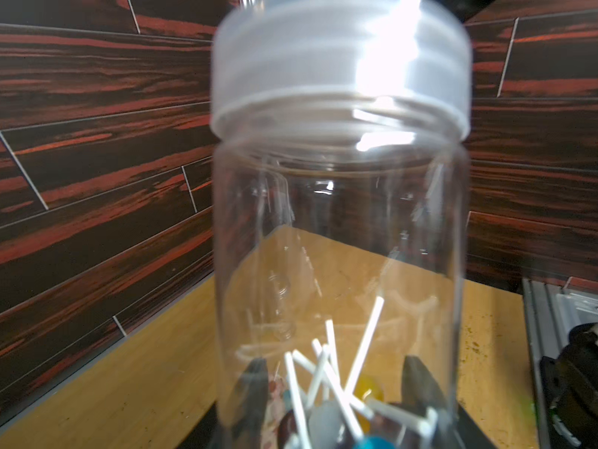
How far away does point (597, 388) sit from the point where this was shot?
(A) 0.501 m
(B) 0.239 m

B

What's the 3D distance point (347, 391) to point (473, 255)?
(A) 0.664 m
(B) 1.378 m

A

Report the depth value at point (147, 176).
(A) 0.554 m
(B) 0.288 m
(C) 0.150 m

A

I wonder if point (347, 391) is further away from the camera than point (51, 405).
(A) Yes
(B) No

B

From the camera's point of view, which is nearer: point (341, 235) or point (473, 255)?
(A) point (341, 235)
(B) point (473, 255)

A

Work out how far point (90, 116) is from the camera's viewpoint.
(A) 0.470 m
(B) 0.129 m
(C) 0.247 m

A

